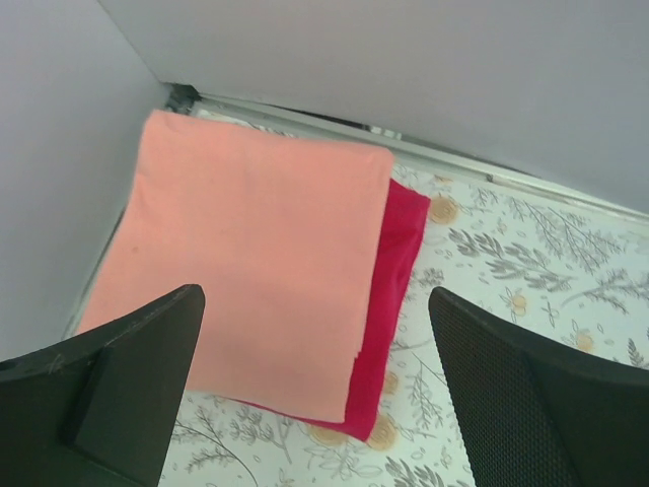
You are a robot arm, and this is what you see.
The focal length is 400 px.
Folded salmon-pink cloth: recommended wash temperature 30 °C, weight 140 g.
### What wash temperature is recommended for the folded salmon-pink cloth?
The recommended wash temperature is 30 °C.

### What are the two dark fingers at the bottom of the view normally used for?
Gripping and picking things up

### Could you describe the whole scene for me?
Two folded pieces of fabric, a salmon-pink one on top of a deep pinkish-red one, lie in the corner of a surface with a pale botanical print. Plain grey panels rise along the left and the back. Two dark gripper fingers reach in from the bottom corners.

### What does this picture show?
It shows a gripper's view of folded salmon-pink and red cloth stacked on a white surface printed with leafy sprigs and tan circles.

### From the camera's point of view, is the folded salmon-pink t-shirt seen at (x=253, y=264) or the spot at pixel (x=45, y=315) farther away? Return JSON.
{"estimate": "spot at pixel (x=45, y=315)"}

